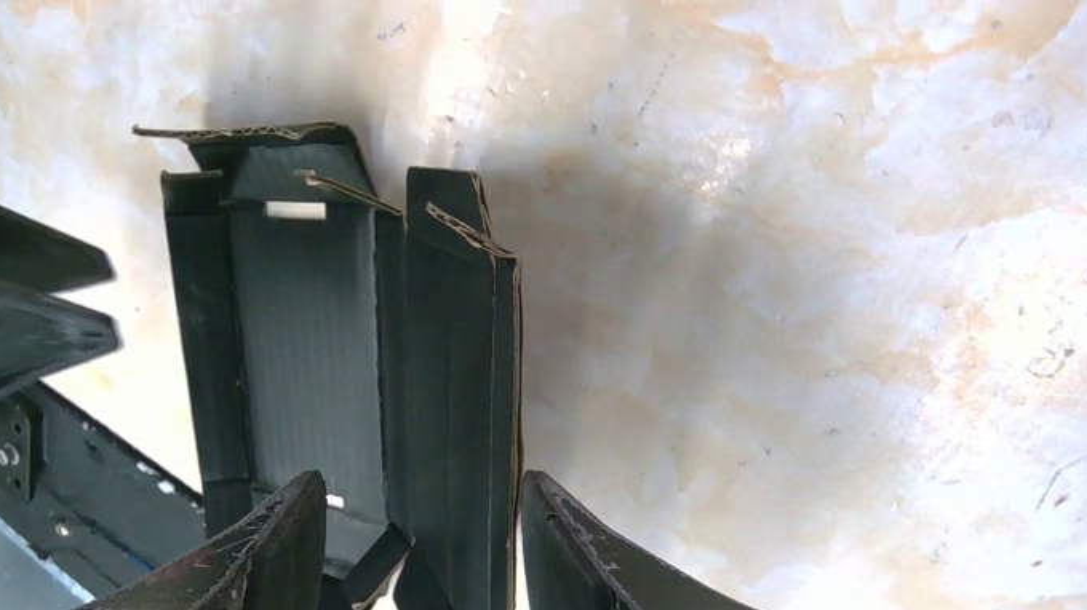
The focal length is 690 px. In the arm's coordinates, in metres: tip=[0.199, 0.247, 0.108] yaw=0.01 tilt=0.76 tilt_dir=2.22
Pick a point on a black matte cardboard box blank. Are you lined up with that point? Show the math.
Black matte cardboard box blank: pixel (349, 296)
Going straight down, the gripper lands at: (491, 434)
Offset right in the picture ≈ -0.089 m
Offset up in the picture ≈ 0.020 m
Picture right, in the arm's axes = (cos(yaw), sin(yaw)) = (cos(0.01), sin(0.01)) = (1.000, 0.010)
Picture up, in the arm's axes = (-sin(yaw), cos(yaw)) = (-0.010, 1.000)
Move = offset right × picture right + offset up × picture up = -0.089 × (1.000, 0.010) + 0.020 × (-0.010, 1.000) = (-0.089, 0.019) m
Target = tip + move = (0.199, 0.247) + (-0.089, 0.019) = (0.110, 0.266) m
Length of the move = √((-0.089)² + 0.019²) = 0.091 m
Lined up (within 0.02 m)? 0.091 ≥ 0.02, so no
